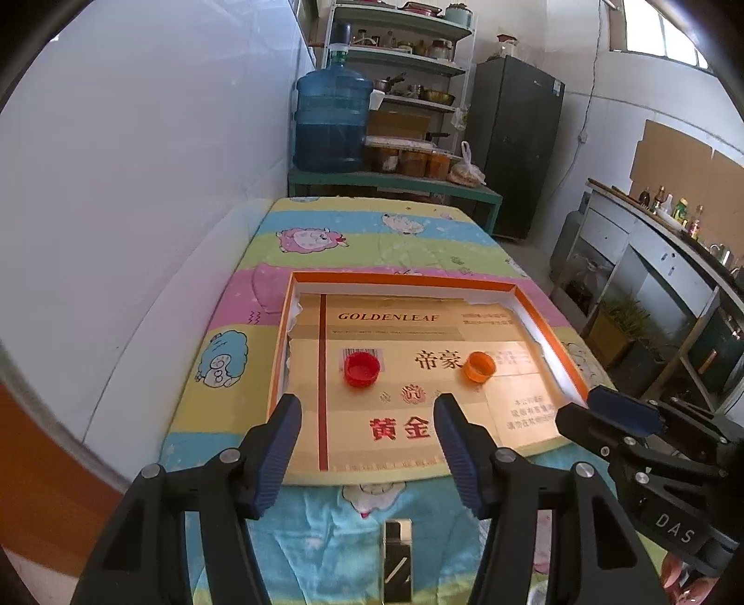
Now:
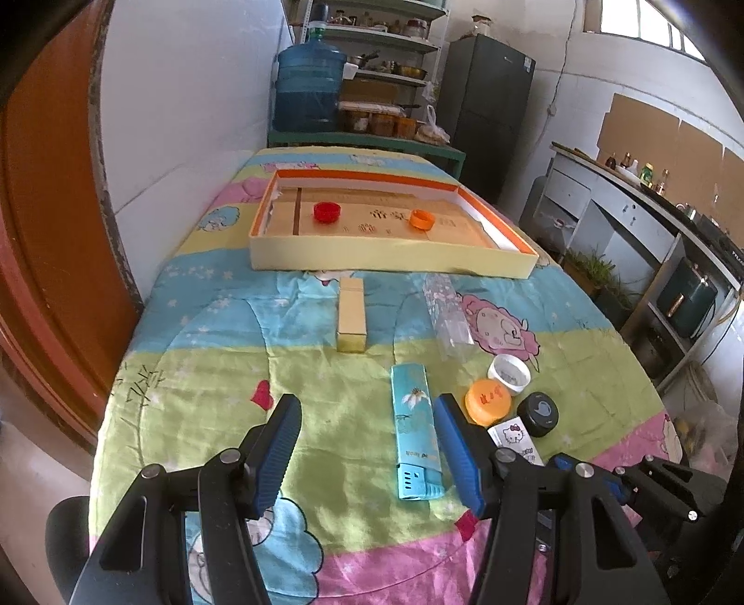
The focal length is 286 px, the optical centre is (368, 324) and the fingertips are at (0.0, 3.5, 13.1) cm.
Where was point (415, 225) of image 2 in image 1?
[471, 378]
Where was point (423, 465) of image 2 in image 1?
out of view
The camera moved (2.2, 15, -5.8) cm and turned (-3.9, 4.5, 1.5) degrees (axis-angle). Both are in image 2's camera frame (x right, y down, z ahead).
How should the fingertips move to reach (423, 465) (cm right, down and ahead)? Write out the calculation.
Match in image 1: out of view, so can't triangulate
Estimated depth ≈ 12.7 cm
Right of the camera ≈ 2.7 cm
Down from the camera ≈ 6.9 cm
Offset = (right, down, depth) - fingertips = (2.7, 6.9, 12.7) - (0.0, 3.5, 13.1) = (2.7, 3.4, -0.4) cm
Between the fingers? no
